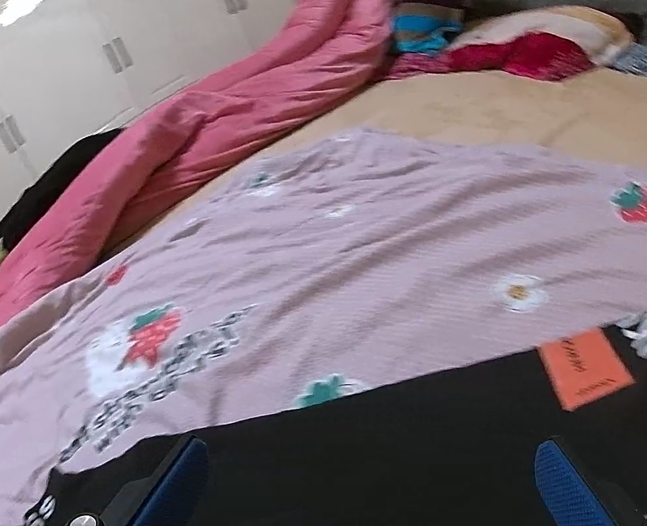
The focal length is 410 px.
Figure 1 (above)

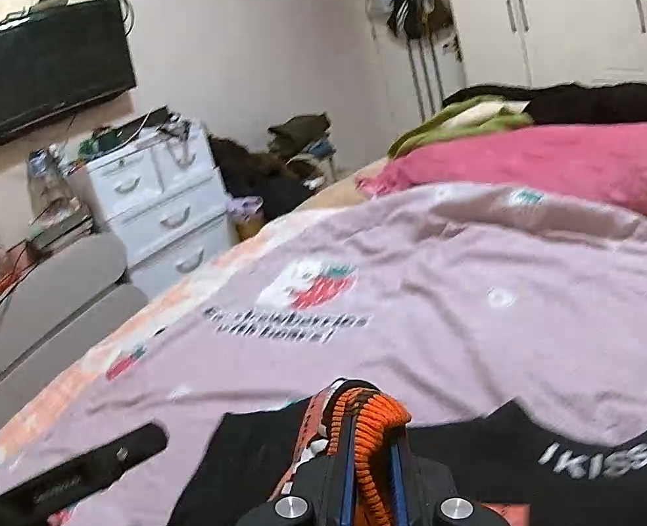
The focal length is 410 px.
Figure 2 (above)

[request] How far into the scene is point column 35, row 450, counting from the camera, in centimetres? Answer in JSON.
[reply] {"value_cm": 40.3}
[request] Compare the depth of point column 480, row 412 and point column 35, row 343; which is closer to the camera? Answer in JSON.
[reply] {"value": "point column 480, row 412"}
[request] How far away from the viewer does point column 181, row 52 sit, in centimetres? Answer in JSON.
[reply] {"value_cm": 181.4}
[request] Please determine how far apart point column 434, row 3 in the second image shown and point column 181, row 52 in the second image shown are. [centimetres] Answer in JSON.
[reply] {"value_cm": 184.3}
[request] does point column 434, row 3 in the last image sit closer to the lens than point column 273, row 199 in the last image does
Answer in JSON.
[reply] {"value": false}
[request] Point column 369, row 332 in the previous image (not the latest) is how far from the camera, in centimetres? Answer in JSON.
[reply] {"value_cm": 26.9}
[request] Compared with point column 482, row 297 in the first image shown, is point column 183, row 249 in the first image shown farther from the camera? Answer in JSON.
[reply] {"value": true}
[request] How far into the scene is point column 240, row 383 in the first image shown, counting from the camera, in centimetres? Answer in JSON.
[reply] {"value_cm": 28.2}
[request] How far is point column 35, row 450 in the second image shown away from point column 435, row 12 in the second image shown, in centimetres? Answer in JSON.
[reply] {"value_cm": 320.9}
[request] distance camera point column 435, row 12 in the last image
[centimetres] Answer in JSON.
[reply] {"value_cm": 251.0}
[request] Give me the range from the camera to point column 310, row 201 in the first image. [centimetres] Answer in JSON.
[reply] {"value_cm": 49.1}
